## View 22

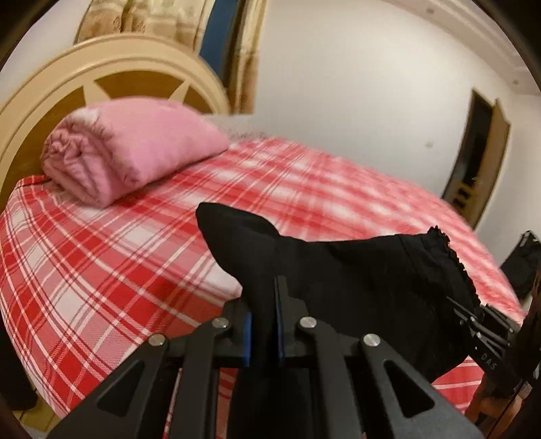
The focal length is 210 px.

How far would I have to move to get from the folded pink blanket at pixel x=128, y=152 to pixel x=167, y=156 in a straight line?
4.2 inches
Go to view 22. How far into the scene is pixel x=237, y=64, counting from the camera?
48.7 inches
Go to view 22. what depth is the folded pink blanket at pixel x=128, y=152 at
11.8 inches
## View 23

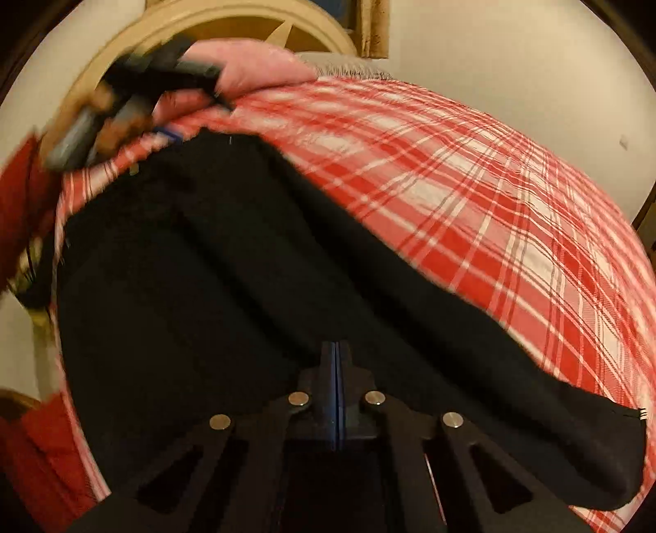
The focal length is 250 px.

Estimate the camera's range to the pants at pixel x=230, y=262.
6.6 inches
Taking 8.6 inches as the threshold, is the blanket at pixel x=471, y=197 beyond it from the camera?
Yes
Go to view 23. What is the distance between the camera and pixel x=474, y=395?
5.1 inches
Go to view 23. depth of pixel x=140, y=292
6.0 inches
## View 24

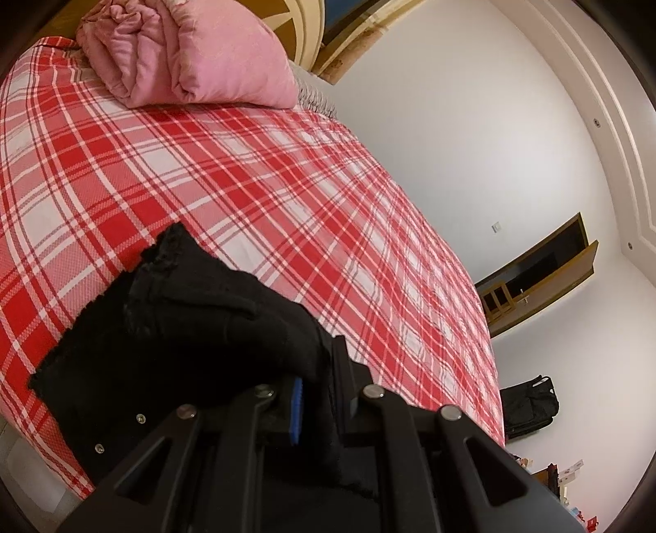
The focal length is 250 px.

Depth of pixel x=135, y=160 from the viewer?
8.1 inches
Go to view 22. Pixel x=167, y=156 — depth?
15.7 inches
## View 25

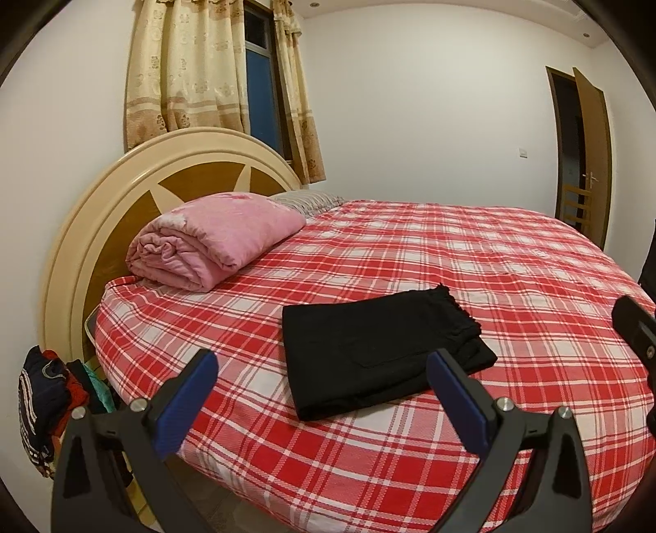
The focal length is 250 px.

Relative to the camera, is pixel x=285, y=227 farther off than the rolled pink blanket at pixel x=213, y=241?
Yes
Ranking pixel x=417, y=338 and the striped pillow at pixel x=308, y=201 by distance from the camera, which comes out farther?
The striped pillow at pixel x=308, y=201
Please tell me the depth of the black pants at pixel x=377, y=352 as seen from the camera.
13.0 inches
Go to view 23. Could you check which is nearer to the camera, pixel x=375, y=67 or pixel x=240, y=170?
Pixel x=240, y=170
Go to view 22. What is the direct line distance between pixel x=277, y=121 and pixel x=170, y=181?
60.0 inches
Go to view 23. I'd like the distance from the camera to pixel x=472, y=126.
21.2 inches
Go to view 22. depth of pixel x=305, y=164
32.8 inches
